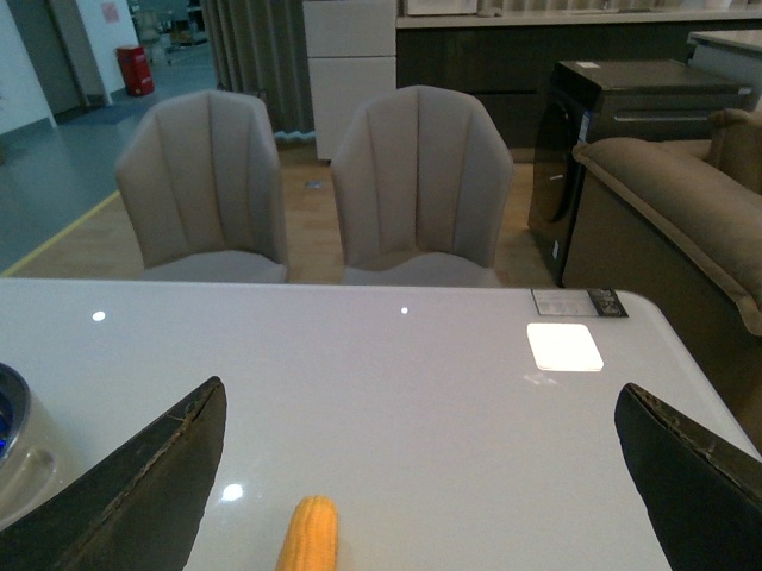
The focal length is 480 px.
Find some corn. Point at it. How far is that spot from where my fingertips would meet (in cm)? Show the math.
Where the fingertips would meet: pixel (418, 397), depth ≈ 10.0 cm
Corn: pixel (311, 541), depth ≈ 36.4 cm
Forward = object depth - fingertip depth = 36.4 - 10.0 = 26.4 cm
Right of the fingertips ≈ -6.2 cm
Down from the fingertips ≈ 17.2 cm
Total distance = sqrt(forward^2 + right^2 + down^2) = sqrt(26.4^2 + (-6.2)^2 + 17.2^2) = 32.1 cm
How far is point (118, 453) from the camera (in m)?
0.07
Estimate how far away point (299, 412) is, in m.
0.56
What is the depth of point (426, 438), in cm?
52.6
